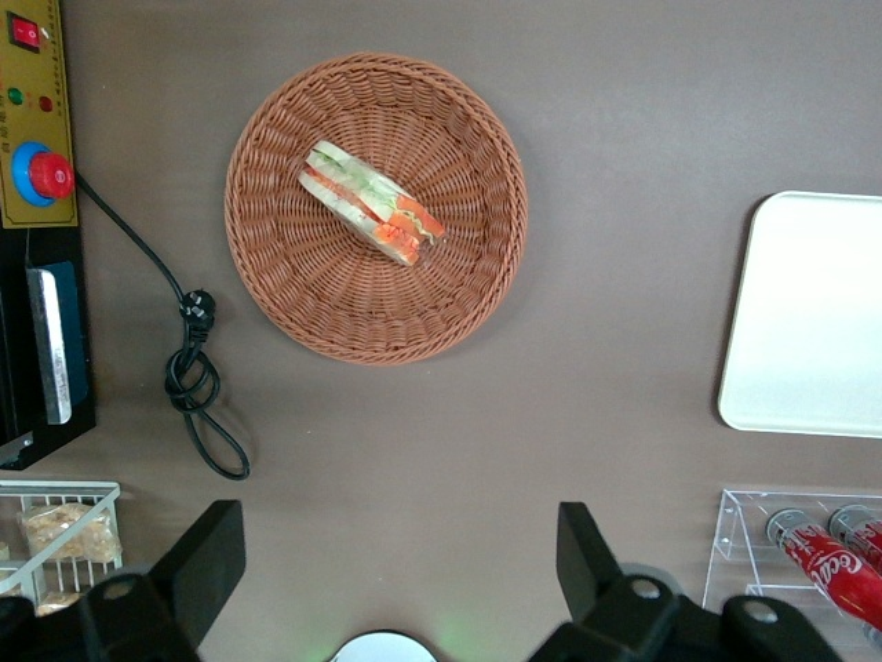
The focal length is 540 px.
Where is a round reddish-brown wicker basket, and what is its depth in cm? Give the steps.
Pixel: (276, 269)
Edge pixels: (376, 54), (376, 364)
Size in pixels = 364 - 54 = 310 px
True size ≈ 29.2 cm
Distance = focal length * true size / size in pixels = 540 * 29.2 / 310 = 50.9 cm
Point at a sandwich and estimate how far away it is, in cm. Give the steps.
Pixel: (372, 203)
Edge pixels: (349, 224), (388, 178)
Size in pixels = sqrt((388 - 349)^2 + (224 - 178)^2) = 60 px
True size ≈ 5.2 cm
Distance = focal length * true size / size in pixels = 540 * 5.2 / 60 = 46.8 cm
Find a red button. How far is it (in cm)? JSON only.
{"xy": [36, 173], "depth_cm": 48.3}
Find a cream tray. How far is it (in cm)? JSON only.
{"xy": [812, 317], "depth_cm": 58.7}
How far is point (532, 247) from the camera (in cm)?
57.6
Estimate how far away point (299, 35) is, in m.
0.530
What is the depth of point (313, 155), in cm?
52.1
